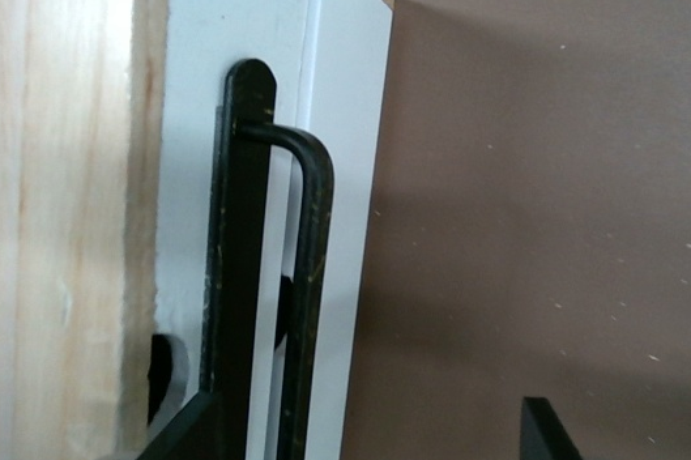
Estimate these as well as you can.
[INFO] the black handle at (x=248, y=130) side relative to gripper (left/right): left
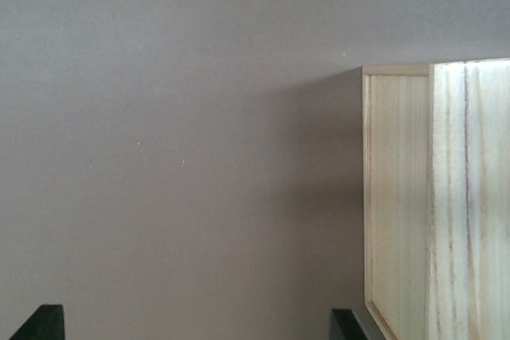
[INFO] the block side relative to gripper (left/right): right
